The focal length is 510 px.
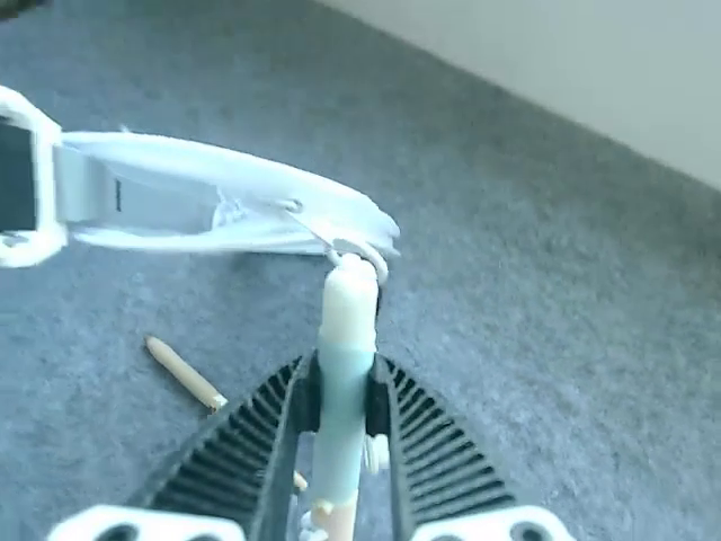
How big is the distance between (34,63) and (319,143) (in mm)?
311

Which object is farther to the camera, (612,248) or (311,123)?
(311,123)

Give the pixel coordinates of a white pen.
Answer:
(344,339)

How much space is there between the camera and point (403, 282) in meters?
0.366

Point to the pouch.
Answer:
[227,207]

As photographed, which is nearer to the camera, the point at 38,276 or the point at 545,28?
the point at 38,276

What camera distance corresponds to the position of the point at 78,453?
11.69 inches

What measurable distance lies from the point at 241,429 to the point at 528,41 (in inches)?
17.92

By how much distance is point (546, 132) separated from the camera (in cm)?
46.0

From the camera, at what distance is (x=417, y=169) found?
1.404 ft

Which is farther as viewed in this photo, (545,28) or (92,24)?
(92,24)

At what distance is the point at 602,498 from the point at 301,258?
245 millimetres

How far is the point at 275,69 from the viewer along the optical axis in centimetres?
50.1

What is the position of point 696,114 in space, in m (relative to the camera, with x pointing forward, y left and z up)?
(0.408, -0.259, 0.126)

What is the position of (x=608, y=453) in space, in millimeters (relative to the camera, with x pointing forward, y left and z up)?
(301, -138, -108)

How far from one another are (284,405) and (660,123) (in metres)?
0.441

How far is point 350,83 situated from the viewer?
489mm

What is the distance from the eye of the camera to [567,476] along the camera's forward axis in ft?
0.961

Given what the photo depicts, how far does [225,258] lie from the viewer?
376mm
